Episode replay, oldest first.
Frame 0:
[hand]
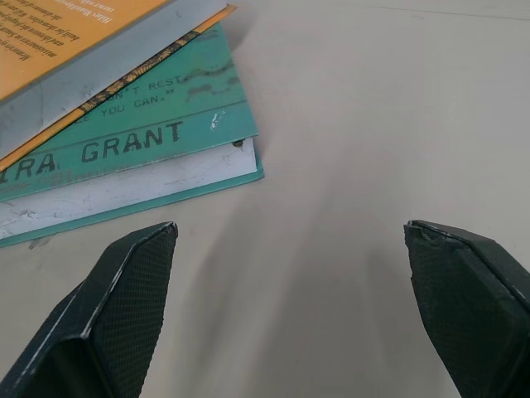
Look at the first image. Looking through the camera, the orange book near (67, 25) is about 173 mm away.
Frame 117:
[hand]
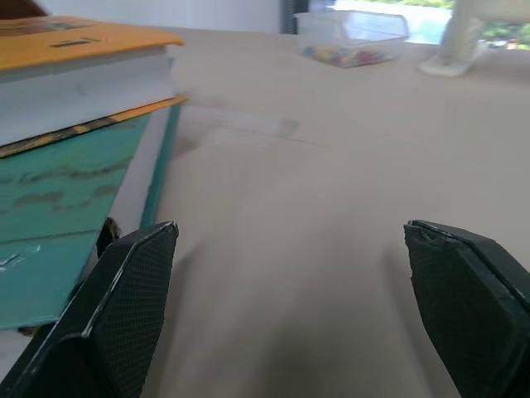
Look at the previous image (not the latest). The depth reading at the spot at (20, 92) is 140 mm.
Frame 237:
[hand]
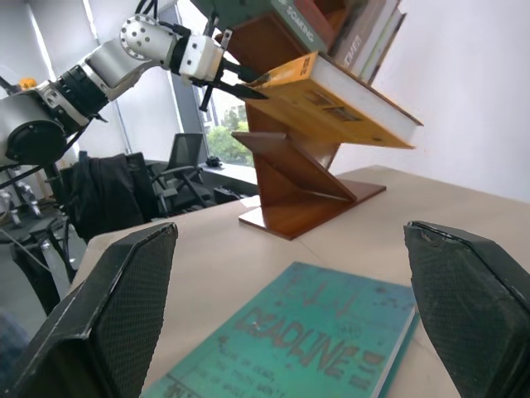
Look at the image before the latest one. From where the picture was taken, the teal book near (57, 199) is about 102 mm away.
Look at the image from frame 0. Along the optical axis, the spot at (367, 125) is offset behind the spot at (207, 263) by 40 mm.
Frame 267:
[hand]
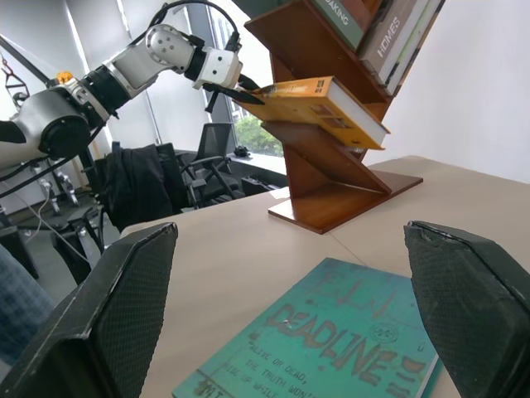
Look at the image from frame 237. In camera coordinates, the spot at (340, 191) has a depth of 641 mm.
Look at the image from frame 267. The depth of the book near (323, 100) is 427 mm.
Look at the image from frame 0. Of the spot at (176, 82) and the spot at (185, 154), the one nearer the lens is the spot at (185, 154).
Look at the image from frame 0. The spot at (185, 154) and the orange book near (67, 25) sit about 105 mm from each other.
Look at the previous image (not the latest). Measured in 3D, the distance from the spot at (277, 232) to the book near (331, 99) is 266 mm.
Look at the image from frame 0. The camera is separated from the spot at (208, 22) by 206 mm.
